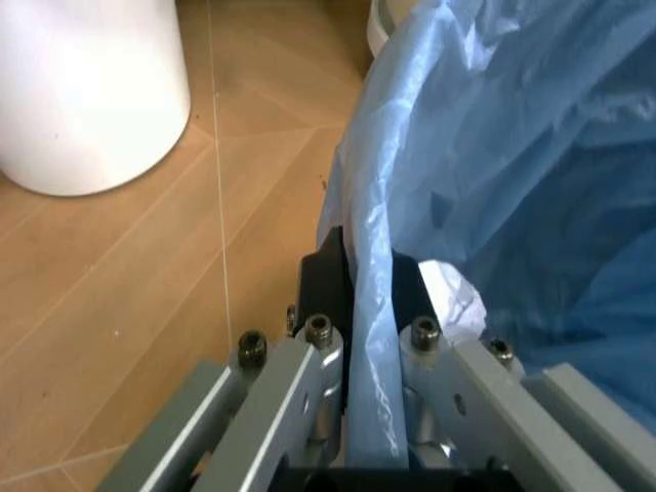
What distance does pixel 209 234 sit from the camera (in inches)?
21.82

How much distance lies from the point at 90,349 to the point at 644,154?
0.579 metres

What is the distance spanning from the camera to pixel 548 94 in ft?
0.553

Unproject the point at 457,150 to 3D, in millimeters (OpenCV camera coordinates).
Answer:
(77, -42, 190)

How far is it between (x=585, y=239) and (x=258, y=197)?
0.492 meters

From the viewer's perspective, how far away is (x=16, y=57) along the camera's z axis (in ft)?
1.337

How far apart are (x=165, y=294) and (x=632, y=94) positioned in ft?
1.732

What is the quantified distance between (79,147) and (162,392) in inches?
12.23

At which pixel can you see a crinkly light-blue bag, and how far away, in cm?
(511, 155), 18.9 cm

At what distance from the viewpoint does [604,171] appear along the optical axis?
17.7cm

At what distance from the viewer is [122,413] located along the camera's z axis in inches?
16.59

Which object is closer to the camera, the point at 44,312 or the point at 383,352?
the point at 383,352

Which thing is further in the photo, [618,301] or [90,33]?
[90,33]

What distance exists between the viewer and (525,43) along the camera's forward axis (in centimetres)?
15.6

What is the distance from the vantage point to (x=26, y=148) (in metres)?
0.490

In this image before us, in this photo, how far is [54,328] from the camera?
461 millimetres

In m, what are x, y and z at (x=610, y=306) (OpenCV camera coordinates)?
(0.167, 0.026, 0.190)

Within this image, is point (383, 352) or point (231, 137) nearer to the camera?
point (383, 352)
